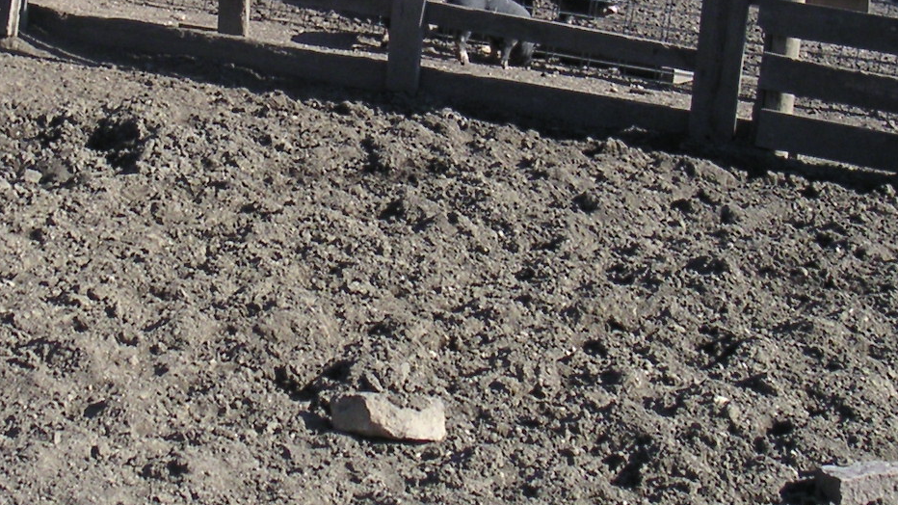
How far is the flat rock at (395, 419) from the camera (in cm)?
481.5
